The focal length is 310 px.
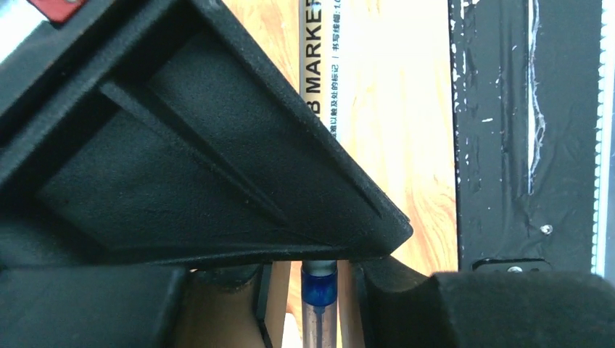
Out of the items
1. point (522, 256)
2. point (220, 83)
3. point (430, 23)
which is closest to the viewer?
point (220, 83)

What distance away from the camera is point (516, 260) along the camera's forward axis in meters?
0.302

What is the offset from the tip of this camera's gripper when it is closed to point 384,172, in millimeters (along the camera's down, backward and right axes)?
(-23, -156, 71)

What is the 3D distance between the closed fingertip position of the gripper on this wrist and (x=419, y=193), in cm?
18.8

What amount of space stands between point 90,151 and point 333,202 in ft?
0.180

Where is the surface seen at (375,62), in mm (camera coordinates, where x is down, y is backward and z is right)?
(-105, -287, 57)

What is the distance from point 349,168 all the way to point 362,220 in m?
0.017

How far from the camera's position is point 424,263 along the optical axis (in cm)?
31.9

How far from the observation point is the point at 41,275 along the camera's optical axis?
3.4 centimetres

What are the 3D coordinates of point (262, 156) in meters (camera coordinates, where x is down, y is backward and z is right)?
(-0.005, -0.072, -0.012)

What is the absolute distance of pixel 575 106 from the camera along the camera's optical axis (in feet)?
0.887

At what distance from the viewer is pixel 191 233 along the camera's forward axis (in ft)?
0.245

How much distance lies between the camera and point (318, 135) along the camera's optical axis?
7.1 centimetres

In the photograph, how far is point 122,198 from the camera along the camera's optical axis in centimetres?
6.8

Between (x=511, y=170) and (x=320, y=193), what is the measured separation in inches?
11.03

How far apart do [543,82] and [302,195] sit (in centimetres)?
29.3

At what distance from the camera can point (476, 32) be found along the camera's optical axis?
0.891 ft

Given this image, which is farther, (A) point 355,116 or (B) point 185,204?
(A) point 355,116

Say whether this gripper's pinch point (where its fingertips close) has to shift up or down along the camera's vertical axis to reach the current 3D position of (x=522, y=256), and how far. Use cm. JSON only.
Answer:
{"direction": "down", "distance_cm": 5.9}

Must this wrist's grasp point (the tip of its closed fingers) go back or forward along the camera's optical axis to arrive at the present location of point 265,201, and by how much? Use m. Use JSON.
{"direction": "back", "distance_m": 0.074}

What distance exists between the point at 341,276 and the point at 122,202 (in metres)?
0.061

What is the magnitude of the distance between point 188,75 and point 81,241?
4.2 centimetres

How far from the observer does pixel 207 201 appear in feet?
0.238

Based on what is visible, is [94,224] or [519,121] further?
[519,121]

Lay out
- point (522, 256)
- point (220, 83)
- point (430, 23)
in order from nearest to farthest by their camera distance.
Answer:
1. point (220, 83)
2. point (430, 23)
3. point (522, 256)

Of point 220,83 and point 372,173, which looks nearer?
point 220,83

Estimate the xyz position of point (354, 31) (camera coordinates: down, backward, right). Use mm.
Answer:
(-133, -284, 38)
